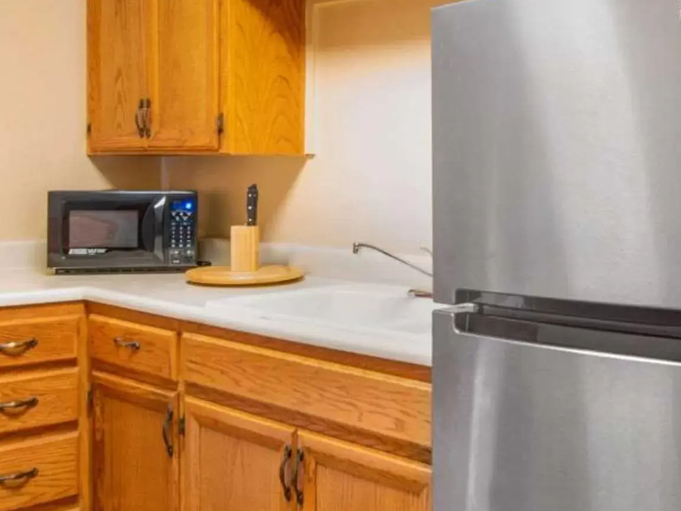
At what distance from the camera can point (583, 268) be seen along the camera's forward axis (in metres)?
1.44

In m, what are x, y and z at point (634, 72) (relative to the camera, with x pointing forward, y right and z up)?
(1.35, 0.42, 0.26)

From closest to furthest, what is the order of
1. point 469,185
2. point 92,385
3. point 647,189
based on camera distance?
point 647,189, point 469,185, point 92,385

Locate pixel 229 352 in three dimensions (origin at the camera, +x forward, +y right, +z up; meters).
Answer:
(2.29, -0.24, -0.22)

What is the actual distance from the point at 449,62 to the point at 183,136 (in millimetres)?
1541

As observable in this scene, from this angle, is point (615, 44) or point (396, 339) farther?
point (396, 339)

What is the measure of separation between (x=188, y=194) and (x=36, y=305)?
686 millimetres

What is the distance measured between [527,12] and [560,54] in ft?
0.33

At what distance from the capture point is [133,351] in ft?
8.69

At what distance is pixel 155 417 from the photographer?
2.59m

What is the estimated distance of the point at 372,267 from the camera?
2845 mm

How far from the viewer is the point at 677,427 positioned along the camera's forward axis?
1.31 metres

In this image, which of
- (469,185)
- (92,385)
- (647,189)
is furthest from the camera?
(92,385)

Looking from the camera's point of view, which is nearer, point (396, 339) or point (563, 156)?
point (563, 156)

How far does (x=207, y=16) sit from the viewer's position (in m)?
2.94

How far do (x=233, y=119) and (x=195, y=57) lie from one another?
232 mm

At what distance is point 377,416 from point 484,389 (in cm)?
35

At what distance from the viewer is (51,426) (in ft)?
9.28

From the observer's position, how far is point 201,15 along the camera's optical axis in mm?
2970

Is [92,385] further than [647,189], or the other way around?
[92,385]

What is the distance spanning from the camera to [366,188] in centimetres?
287

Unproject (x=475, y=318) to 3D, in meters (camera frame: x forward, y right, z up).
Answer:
(1.63, 0.23, -0.11)

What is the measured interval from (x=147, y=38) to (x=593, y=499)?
2.29 m
